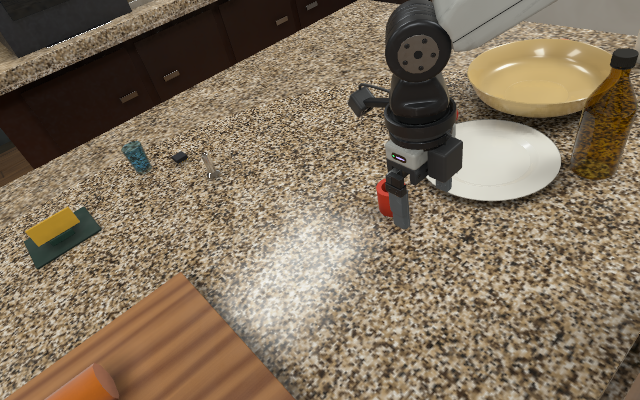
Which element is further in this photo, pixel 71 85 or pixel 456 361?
pixel 71 85

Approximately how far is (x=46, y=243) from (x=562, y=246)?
996 millimetres

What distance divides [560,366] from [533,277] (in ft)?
0.451

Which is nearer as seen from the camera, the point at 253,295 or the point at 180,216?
the point at 253,295

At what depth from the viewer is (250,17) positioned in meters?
2.765

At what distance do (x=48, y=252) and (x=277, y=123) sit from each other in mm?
594

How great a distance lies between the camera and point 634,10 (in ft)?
9.097

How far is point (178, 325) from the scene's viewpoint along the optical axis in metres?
0.661

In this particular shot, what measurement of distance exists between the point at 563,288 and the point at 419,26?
46.6 cm

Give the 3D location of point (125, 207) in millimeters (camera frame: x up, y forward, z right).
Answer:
(-17, 962, -441)

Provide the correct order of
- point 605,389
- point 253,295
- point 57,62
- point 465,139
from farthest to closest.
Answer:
point 57,62 > point 465,139 > point 253,295 > point 605,389

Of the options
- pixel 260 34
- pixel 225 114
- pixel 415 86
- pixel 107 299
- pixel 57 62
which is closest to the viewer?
pixel 415 86

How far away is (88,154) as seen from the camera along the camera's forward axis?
1182 millimetres

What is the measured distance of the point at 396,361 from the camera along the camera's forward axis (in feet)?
1.895

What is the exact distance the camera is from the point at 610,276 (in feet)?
2.000

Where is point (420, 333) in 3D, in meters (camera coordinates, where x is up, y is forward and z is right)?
(-0.189, 0.601, 0.142)

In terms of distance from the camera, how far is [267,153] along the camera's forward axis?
3.327 feet

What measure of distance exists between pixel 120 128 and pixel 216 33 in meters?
1.620

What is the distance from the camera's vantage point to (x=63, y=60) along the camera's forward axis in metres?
2.047

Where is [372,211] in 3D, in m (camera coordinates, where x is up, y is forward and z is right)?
(-0.022, 0.800, 0.099)

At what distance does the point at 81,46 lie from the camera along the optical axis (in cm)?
207.4

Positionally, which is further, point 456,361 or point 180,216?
point 180,216

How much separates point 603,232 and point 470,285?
0.233 meters
